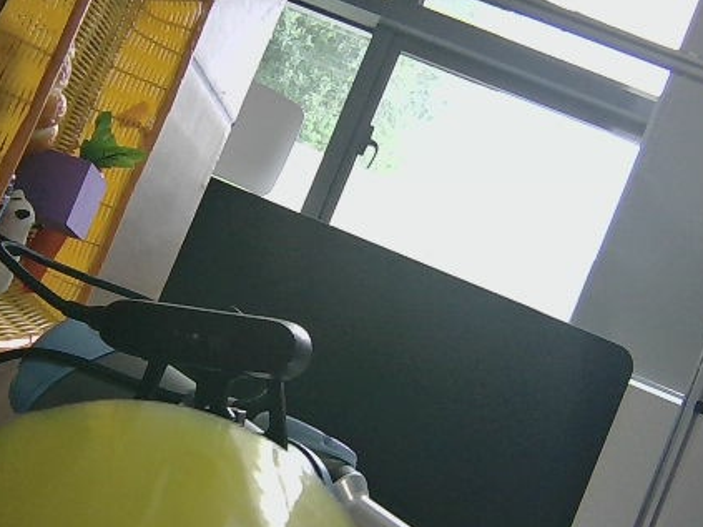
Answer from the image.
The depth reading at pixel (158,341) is thirty-seven centimetres.
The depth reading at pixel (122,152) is seventy-six centimetres.
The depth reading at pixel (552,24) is one hundred thirty-nine centimetres.
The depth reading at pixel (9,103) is fifty-five centimetres.
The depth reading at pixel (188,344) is thirty-six centimetres.
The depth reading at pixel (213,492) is fourteen centimetres.
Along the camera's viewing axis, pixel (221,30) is one hundred twelve centimetres out.
